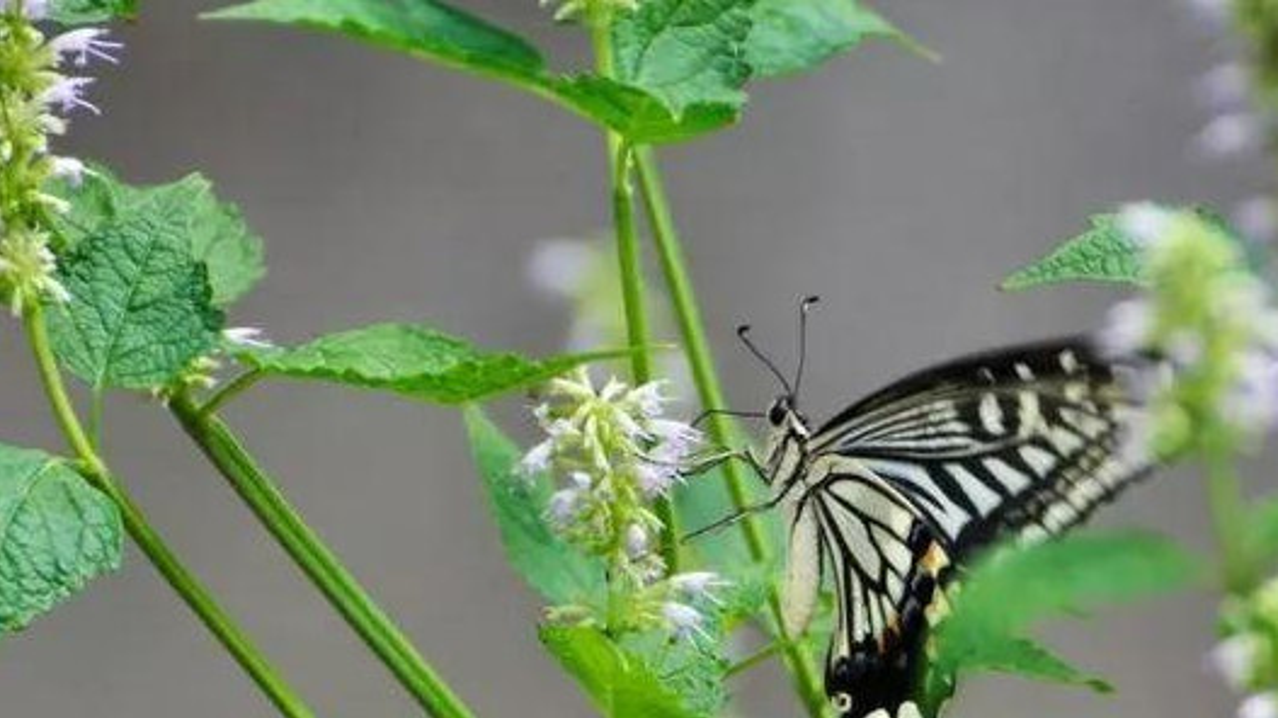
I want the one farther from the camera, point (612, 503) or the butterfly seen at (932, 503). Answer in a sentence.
Between point (612, 503) and the butterfly seen at (932, 503), the object deeper in the scene is the butterfly seen at (932, 503).
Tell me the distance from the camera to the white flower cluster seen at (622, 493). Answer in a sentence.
From where the picture was taken, the white flower cluster seen at (622, 493) is about 403 millimetres away.
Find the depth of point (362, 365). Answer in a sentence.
Looking through the camera, point (362, 365) is about 397 millimetres away.
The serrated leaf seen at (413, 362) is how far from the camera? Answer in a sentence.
The serrated leaf seen at (413, 362) appears at a camera distance of 401 millimetres.
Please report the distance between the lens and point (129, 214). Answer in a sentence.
Point (129, 214) is at a depth of 413 millimetres.
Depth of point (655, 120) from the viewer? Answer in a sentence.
Judging by eye, point (655, 120) is 408 millimetres from the camera.
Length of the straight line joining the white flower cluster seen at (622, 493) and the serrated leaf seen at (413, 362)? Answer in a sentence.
distance from the white flower cluster seen at (622, 493) to the serrated leaf seen at (413, 362) is roughly 25 millimetres
